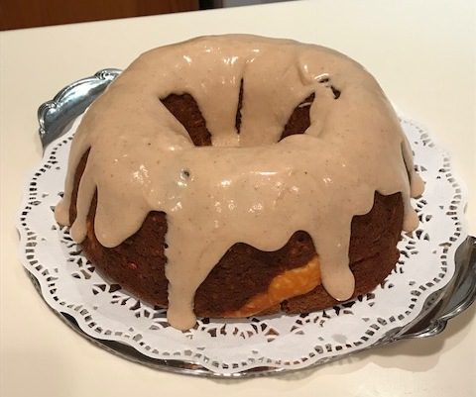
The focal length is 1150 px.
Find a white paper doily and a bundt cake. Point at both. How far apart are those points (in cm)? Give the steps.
White paper doily: pixel (247, 334), depth: about 77.0 cm
Bundt cake: pixel (240, 180), depth: about 74.4 cm
Difference across the image: about 10.3 cm
Depth difference = 77.0 - 74.4 = 2.6 cm
Straight-line distance = sqrt(difference across the image^2 + depth difference^2) = sqrt(10.3^2 + 2.6^2) = 10.6 cm
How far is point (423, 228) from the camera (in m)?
0.84
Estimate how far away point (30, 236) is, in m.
0.84
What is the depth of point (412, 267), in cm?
81.1
